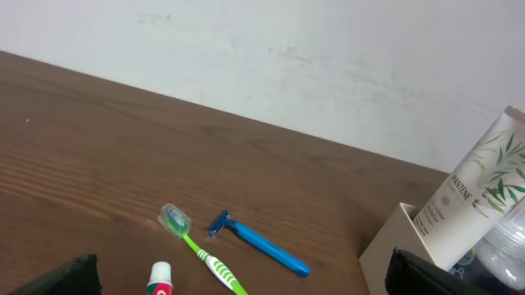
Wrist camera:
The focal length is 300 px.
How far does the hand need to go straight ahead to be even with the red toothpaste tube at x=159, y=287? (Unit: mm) 100 mm
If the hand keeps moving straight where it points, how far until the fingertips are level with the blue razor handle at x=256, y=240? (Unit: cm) 18.3 cm
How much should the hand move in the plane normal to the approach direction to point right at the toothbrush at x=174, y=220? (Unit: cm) 6.6 cm to the left / 12.1 cm down
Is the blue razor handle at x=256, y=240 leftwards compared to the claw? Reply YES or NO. NO
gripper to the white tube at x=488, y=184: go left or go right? right
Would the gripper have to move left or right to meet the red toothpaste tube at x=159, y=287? left
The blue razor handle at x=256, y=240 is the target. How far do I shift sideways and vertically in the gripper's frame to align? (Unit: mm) 21 mm to the right / 147 mm down
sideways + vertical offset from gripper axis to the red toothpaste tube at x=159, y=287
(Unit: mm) 62 mm to the left / 123 mm down
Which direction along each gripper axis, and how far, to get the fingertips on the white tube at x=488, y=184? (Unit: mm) 202 mm to the right / 50 mm down / 138 mm forward
